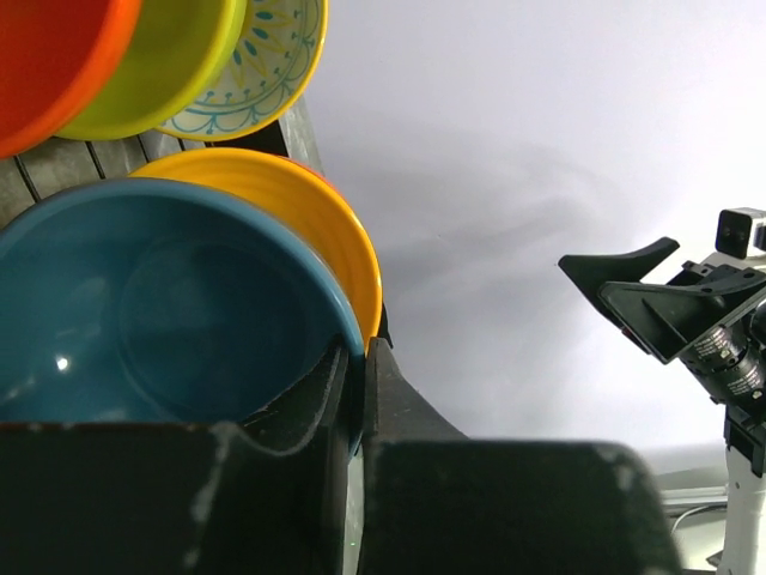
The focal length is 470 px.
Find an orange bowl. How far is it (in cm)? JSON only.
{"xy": [323, 228], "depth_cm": 19.7}
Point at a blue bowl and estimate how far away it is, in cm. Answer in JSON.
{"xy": [144, 300], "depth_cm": 15.6}
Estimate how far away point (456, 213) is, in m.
0.67
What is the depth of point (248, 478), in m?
0.04
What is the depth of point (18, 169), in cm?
18.4
